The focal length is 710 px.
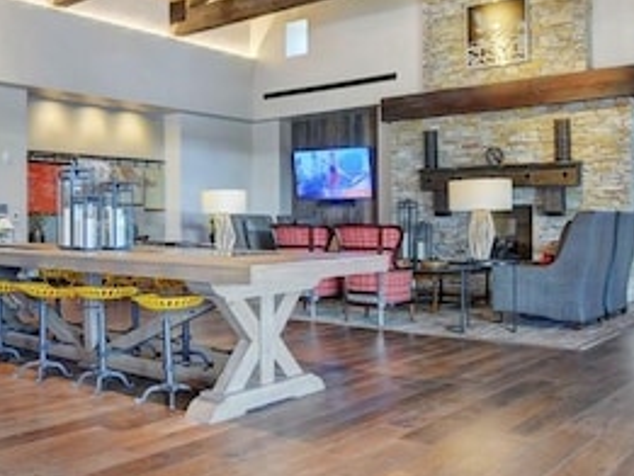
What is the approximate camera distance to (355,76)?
37.3 feet

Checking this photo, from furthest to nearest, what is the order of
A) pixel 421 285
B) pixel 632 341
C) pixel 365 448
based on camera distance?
pixel 421 285 > pixel 632 341 > pixel 365 448

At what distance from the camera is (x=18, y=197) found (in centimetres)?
913

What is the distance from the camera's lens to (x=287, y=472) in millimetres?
2714

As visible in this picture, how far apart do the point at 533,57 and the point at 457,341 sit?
5.25m

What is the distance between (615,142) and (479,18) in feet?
8.22

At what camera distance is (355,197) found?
12.0m

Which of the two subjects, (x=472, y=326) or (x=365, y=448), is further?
(x=472, y=326)

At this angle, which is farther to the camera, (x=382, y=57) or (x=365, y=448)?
(x=382, y=57)

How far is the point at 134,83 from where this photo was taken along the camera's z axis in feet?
34.2

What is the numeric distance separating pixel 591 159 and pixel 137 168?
263 inches

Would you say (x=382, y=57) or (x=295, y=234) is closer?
(x=295, y=234)

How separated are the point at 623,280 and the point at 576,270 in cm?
138

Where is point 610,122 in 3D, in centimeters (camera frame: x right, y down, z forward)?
(334, -136, 915)

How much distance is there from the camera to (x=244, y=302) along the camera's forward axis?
11.7 ft

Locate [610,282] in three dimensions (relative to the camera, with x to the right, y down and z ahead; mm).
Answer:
(2630, 413, 7196)

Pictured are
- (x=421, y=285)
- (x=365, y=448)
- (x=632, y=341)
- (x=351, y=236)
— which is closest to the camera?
(x=365, y=448)

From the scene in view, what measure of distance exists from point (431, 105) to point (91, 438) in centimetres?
809

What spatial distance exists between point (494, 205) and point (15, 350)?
425 centimetres

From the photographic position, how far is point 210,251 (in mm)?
4433

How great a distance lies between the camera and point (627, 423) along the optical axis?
11.9 ft

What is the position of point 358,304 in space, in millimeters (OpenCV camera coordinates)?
(383, 703, 7743)

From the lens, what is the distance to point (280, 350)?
3.91 meters
